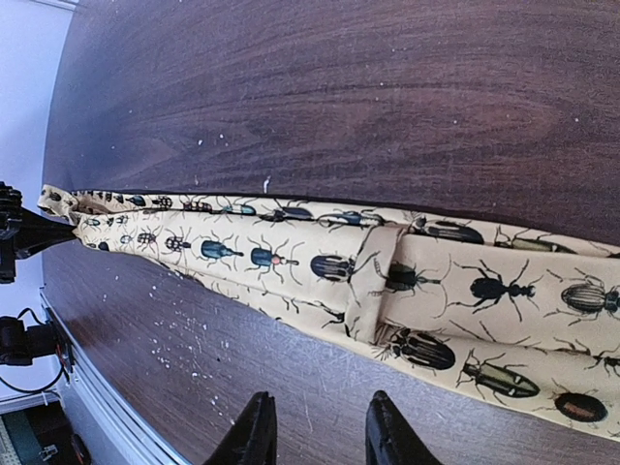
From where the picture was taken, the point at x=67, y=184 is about 40cm away.
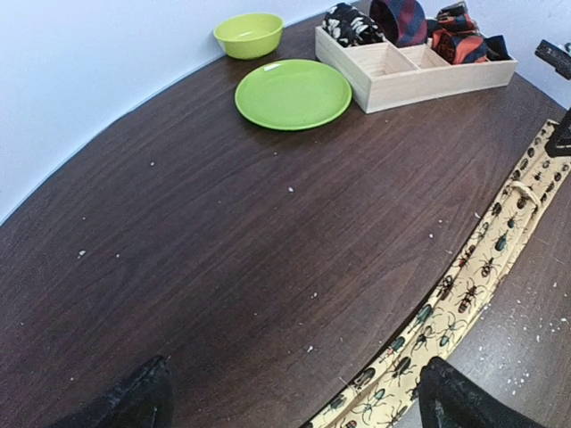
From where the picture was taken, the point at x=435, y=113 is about 36cm away.
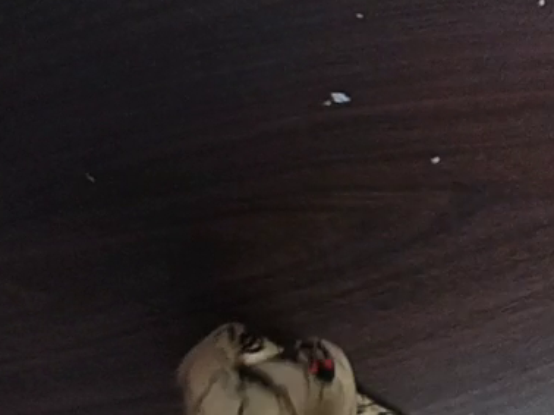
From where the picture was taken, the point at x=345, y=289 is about 22cm away.
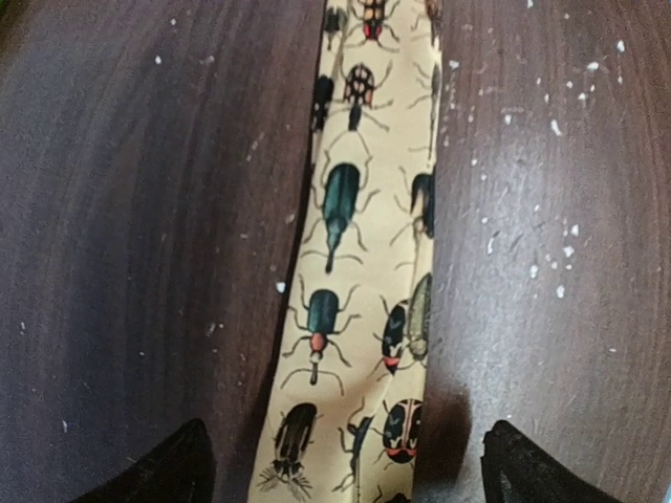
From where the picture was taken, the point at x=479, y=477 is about 10cm away.
